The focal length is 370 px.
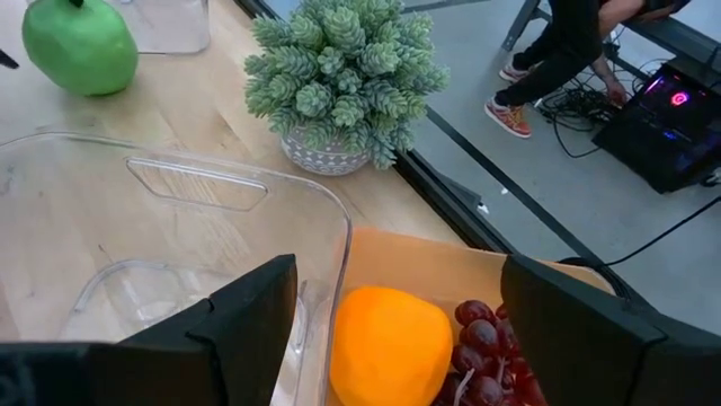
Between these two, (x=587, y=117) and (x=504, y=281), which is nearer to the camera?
(x=504, y=281)

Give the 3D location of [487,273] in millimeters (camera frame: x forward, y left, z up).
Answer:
(253, -87, -46)

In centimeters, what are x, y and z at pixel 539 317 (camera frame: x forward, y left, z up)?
(8.5, -4.1, -2.6)

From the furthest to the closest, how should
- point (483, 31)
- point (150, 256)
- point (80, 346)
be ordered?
point (483, 31) → point (150, 256) → point (80, 346)

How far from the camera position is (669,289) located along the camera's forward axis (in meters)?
1.46

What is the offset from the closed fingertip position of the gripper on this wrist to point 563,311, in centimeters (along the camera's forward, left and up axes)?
(-3.3, -3.2, -0.4)

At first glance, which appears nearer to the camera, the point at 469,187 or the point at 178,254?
the point at 178,254

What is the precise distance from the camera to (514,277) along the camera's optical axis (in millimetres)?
96

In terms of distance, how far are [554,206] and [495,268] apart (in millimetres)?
1568

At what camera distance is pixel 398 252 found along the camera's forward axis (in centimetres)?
24.2

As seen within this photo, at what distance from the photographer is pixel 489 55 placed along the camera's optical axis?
2.31 metres

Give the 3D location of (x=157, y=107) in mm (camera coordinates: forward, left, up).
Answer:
(344, 195, 94)

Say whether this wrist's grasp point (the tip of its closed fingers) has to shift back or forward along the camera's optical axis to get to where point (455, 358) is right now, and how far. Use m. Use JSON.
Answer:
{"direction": "forward", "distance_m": 0.101}

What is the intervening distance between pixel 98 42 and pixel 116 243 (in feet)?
0.56

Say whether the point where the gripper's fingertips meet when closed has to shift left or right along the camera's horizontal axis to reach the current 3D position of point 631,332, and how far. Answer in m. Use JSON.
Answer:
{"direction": "right", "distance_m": 0.035}

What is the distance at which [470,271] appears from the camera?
25.2 centimetres

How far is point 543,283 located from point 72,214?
314 mm

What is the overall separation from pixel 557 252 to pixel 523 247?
15.0 centimetres

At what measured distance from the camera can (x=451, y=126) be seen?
70.91 inches

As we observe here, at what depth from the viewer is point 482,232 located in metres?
0.32

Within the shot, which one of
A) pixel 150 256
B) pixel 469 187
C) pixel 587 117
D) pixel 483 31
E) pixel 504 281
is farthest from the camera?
pixel 483 31

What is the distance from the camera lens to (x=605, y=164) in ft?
6.20

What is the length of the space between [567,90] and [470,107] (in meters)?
0.73

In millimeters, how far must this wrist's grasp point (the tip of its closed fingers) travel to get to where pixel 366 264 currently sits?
139

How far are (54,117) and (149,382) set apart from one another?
373 mm

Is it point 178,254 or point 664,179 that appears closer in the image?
point 178,254

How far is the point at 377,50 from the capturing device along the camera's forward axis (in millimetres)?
240
